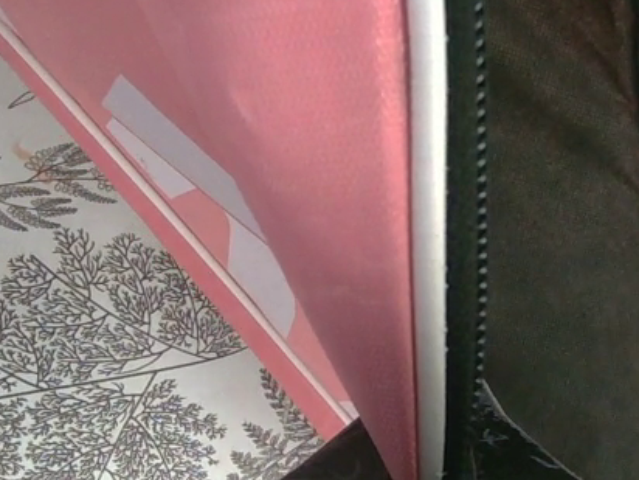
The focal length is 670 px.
distance from camera to the point at [19, 308], in cm?
23.6
The point at [397, 435] and the point at [616, 59]: which is further from the camera?
point at [616, 59]
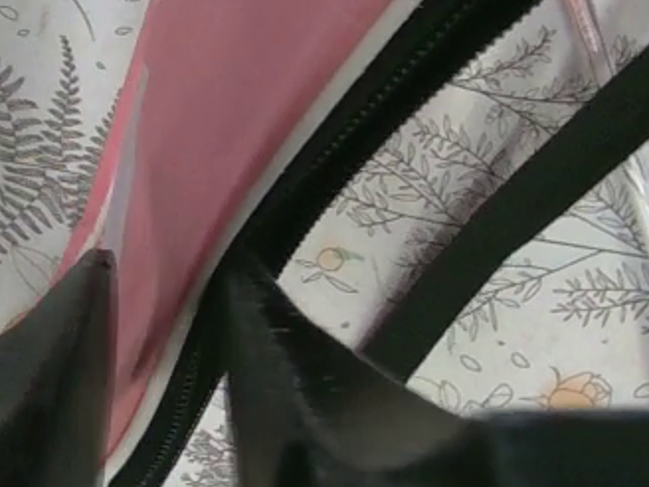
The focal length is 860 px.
distance from camera to the point at [291, 472], in cm?
7.0
